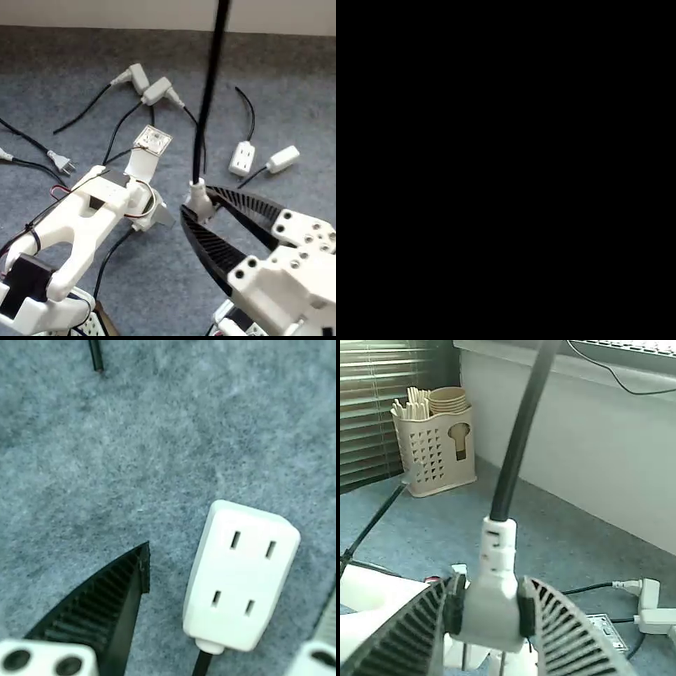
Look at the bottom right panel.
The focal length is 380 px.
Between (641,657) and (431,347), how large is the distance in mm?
672

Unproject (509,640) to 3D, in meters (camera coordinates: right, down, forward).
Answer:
(0.000, 0.041, 0.116)

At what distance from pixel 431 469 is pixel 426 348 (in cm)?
24.7

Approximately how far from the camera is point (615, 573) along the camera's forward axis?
1.798 ft

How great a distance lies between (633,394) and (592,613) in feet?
1.02

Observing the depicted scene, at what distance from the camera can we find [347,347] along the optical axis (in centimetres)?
68.0

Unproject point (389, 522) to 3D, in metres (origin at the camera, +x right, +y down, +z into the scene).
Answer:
(-0.204, 0.024, 0.661)

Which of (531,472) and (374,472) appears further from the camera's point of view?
(374,472)

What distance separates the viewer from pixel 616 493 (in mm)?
627

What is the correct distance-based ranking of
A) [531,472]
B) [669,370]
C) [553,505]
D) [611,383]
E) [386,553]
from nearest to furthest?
[669,370] < [611,383] < [386,553] < [553,505] < [531,472]

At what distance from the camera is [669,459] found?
1.783ft

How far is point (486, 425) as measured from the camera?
2.593 ft

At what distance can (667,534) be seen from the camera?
0.59 meters

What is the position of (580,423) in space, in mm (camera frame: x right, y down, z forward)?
(120, -139, 623)

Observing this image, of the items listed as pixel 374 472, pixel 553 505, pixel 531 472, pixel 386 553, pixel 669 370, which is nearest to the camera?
pixel 669 370

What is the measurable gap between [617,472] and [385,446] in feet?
1.57

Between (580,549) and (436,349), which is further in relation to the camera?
(436,349)

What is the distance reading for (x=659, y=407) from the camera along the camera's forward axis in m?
0.52

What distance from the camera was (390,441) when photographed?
0.80 m

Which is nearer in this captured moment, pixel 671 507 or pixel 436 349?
pixel 671 507

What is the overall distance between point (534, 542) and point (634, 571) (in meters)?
0.16

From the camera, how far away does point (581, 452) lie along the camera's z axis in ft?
2.12

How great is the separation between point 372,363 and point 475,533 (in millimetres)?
377
